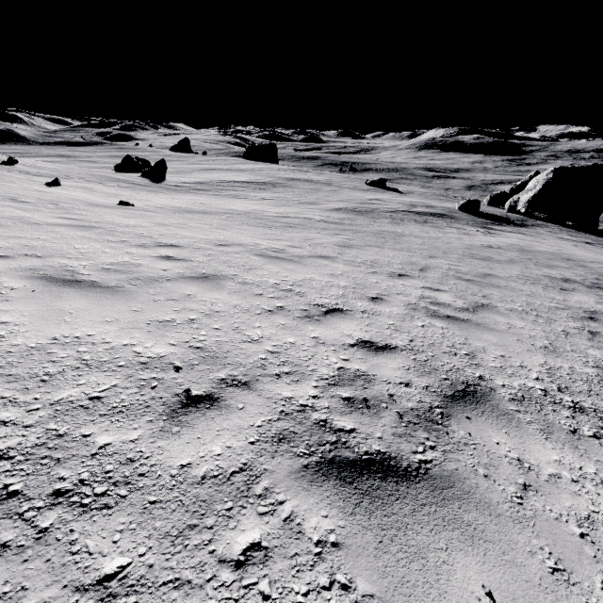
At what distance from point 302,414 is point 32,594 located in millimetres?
1700

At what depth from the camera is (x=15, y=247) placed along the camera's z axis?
4715mm

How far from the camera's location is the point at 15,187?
12586 mm

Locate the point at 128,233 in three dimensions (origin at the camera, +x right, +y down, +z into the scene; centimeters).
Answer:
(-407, -161, 711)

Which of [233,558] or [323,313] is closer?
[233,558]

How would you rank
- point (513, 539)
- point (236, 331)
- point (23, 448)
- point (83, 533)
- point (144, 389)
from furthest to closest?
point (236, 331) > point (144, 389) > point (513, 539) > point (23, 448) > point (83, 533)

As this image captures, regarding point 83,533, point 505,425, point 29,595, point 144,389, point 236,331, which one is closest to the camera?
point 29,595

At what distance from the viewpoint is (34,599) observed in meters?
1.18

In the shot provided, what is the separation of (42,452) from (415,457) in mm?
2440

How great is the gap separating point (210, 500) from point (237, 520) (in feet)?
0.61

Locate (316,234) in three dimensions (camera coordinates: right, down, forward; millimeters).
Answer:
(618, -2851, 12758)

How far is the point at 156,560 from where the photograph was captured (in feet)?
4.51

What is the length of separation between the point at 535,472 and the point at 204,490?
2.55 metres

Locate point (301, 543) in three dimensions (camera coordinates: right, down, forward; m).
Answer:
(0.00, 1.26, 1.57)

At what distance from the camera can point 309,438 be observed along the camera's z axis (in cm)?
225

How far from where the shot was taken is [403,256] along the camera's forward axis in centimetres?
1068

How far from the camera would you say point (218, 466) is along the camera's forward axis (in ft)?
6.11

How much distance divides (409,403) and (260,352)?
5.23 feet

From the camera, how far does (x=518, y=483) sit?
7.49ft

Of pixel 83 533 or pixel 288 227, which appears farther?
pixel 288 227

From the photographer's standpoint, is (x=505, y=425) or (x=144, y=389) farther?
(x=505, y=425)

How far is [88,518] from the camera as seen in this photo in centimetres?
146

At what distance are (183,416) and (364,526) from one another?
137 centimetres
